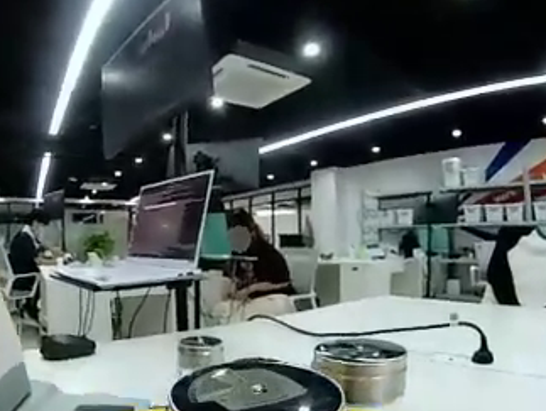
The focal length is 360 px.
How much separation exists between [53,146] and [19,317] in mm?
3019

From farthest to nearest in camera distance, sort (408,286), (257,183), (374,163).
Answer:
(374,163) > (408,286) > (257,183)

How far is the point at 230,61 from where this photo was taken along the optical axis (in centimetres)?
292.0

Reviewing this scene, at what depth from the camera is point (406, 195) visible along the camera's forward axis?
5.36m

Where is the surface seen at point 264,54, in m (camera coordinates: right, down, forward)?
(-0.064, -1.364, 3.032)

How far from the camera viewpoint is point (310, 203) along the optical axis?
579.6 centimetres

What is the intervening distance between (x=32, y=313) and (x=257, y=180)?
2994 millimetres

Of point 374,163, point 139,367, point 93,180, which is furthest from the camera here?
point 374,163

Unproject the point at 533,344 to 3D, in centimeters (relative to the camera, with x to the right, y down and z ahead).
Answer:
(48.7, 23.3, 49.5)

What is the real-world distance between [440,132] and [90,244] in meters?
4.99

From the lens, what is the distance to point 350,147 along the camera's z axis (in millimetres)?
5762

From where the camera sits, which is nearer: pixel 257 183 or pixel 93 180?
pixel 257 183

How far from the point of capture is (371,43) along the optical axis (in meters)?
3.16

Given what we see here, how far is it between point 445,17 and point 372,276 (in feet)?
8.62

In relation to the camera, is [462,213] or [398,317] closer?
[398,317]

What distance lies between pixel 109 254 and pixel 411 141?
15.396 ft

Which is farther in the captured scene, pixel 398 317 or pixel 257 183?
pixel 257 183

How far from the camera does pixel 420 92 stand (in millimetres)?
4038

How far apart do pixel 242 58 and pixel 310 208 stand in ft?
10.78

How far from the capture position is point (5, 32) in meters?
2.29

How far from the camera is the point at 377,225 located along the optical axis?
556.5 centimetres

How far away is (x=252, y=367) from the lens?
0.12 metres

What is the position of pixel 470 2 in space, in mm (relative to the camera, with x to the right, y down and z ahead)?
(1657, -1771, 2328)
